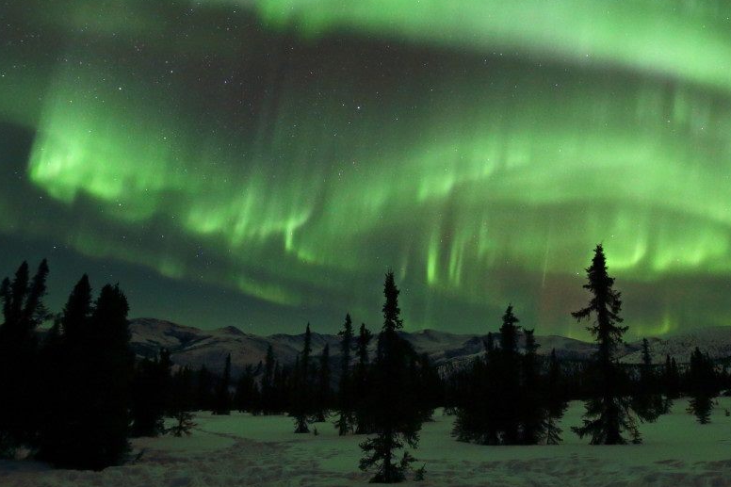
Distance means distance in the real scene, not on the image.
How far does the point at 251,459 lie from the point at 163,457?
183 inches

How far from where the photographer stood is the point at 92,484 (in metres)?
21.7

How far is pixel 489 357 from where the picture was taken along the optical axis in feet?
140

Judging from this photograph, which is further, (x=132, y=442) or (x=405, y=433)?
(x=132, y=442)

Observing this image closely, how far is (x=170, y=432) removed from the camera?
5022 cm

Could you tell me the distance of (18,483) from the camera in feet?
68.1

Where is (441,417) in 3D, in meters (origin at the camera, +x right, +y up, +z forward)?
(10.61, -23.75, 75.24)

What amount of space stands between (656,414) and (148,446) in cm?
4755

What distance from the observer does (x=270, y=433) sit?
173 feet

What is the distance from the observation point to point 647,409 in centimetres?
5258

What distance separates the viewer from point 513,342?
1651 inches

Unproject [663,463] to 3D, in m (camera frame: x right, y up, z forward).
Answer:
(11.66, -8.61, 21.00)

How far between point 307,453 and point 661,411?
50300 millimetres

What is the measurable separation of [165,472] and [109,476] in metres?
2.14

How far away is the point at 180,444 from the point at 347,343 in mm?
31792

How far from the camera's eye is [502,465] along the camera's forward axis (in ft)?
77.7

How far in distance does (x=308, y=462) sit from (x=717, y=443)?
2127 cm

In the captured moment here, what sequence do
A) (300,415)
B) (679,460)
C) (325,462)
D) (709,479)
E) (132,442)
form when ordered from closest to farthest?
(709,479), (679,460), (325,462), (132,442), (300,415)

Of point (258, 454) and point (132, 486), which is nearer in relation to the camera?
point (132, 486)

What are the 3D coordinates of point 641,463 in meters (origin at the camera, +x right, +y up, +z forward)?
(10.97, -8.76, 21.44)

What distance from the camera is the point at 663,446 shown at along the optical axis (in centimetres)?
2838

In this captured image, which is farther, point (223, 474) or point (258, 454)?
point (258, 454)

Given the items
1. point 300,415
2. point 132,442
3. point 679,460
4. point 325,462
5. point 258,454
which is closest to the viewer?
point 679,460
